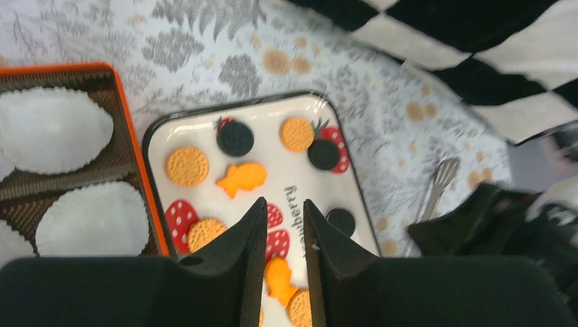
### How far are the gripper fingertips from the white strawberry-print tray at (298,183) in cm?
25.6 cm

### Is the black cookie at (235,139) beyond where the jaws end up after a 8.5 cm advance along their pointing direction?
yes

### Determine the left-right offset of the black cookie at (235,139) from the fingertips. Use cm.
left 6.8 cm

